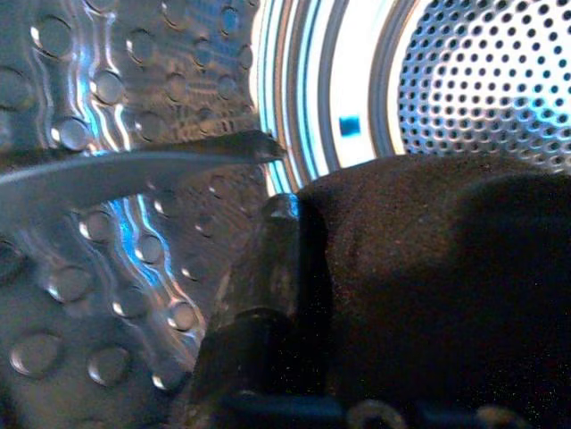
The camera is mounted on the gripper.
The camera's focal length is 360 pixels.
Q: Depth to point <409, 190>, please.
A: 7.6 centimetres
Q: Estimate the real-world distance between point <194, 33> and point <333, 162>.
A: 21.7 centimetres
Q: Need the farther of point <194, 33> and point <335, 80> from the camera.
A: point <335, 80>
